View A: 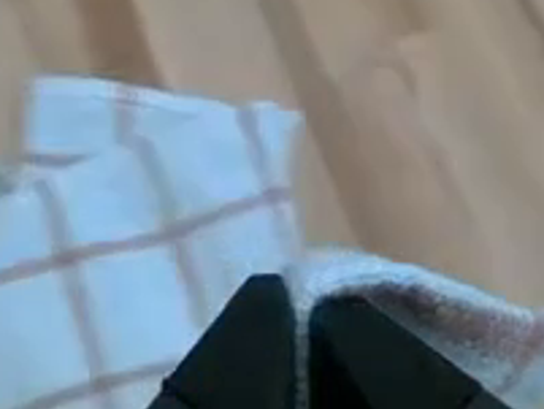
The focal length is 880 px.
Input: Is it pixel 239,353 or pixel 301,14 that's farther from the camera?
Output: pixel 301,14
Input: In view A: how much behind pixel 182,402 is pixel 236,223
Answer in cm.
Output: 37.5
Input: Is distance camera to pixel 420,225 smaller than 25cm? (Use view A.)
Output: nope
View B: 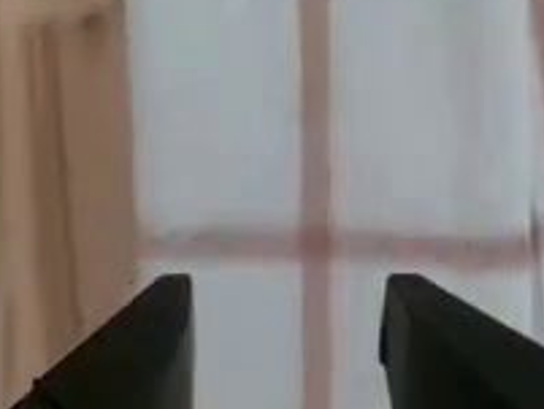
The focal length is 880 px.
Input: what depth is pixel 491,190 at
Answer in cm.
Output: 18.8
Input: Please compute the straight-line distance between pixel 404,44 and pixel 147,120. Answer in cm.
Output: 6.0
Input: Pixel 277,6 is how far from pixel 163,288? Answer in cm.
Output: 11.1
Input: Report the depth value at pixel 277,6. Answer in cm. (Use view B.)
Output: 19.4
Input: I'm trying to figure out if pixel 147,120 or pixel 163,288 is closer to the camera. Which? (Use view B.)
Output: pixel 163,288
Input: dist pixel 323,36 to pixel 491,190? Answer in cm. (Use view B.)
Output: 4.9
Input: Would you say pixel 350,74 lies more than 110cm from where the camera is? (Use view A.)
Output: nope
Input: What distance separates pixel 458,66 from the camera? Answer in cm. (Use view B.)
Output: 18.8
